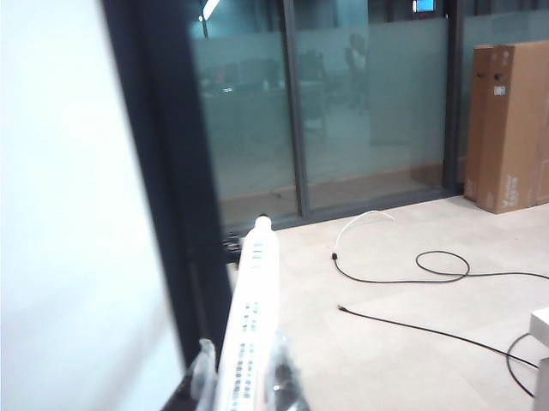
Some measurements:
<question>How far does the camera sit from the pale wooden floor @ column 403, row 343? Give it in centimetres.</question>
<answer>Depth: 144.4 centimetres.</answer>
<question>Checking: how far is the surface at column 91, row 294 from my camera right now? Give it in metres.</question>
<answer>I'd say 0.206 metres.</answer>
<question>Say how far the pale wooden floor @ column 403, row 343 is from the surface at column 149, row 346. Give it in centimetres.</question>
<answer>The distance is about 139.8 centimetres.</answer>
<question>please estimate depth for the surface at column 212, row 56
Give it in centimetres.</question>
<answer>Its depth is about 208.2 centimetres.</answer>
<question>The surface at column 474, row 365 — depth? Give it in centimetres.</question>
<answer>It's about 131.7 centimetres away.</answer>
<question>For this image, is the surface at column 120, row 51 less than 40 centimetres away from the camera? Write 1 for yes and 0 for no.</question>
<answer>1</answer>
